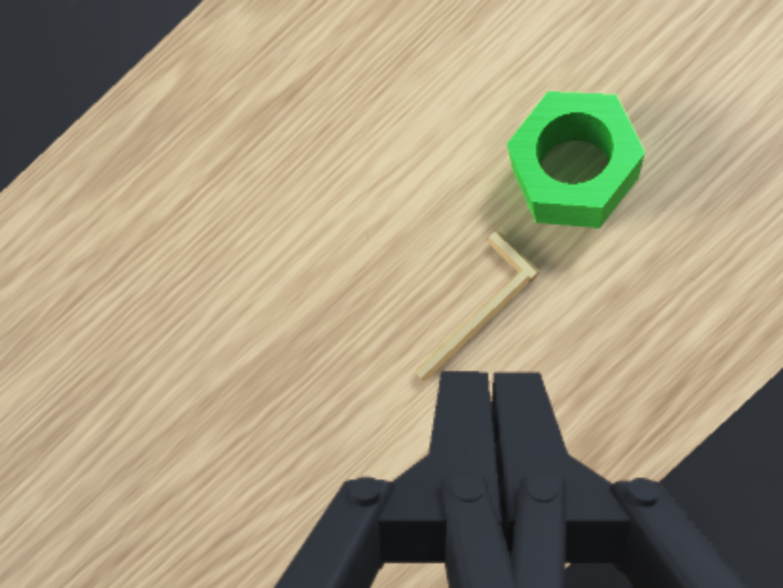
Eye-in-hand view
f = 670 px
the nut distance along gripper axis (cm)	12.7
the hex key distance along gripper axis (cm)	9.3
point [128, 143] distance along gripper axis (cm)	17.0
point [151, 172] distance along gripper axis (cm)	15.9
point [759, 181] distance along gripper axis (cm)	11.3
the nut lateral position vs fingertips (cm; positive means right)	3.3
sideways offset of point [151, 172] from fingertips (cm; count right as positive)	-12.5
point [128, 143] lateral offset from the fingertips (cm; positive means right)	-13.6
